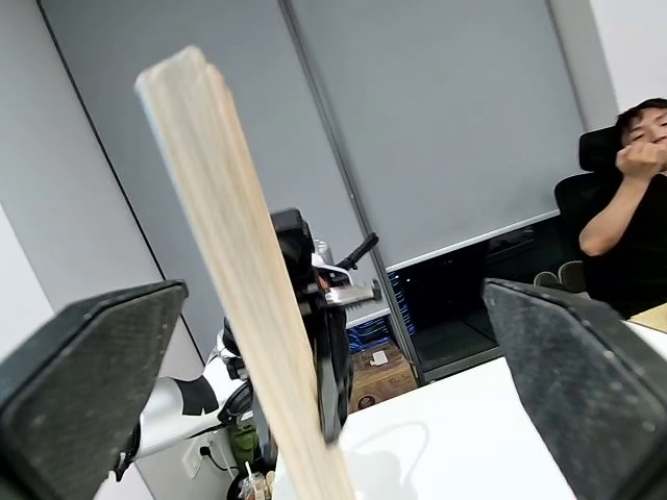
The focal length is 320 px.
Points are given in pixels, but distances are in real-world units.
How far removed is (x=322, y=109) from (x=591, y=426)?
153.6 centimetres

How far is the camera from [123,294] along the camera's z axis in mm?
69

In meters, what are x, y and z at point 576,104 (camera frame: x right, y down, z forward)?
(1.078, -0.720, 1.391)

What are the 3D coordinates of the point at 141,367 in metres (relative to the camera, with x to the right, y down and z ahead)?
(-0.045, 0.023, 0.074)

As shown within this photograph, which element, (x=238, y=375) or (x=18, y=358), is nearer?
(x=18, y=358)

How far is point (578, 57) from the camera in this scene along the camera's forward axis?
1.29 m

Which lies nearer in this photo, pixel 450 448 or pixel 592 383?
pixel 592 383

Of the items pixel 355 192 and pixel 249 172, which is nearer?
pixel 249 172

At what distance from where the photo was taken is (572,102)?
1.39 meters

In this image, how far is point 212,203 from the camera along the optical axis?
111 millimetres

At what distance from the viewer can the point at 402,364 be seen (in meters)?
1.45

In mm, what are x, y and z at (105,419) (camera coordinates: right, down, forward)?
(-45, 30, 63)

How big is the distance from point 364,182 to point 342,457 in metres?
1.37

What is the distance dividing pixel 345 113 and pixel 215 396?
1338 mm

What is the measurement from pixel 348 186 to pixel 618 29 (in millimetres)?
1186

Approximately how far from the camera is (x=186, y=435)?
15.09 inches

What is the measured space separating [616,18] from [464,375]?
5.020 ft

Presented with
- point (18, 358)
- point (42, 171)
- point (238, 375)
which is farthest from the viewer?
point (42, 171)

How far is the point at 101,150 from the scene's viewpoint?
139.5cm

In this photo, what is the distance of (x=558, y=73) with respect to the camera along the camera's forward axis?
1.37 metres

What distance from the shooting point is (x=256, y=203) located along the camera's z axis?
142 millimetres

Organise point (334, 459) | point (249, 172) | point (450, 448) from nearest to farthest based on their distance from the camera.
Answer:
point (249, 172), point (334, 459), point (450, 448)

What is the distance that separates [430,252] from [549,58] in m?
0.97
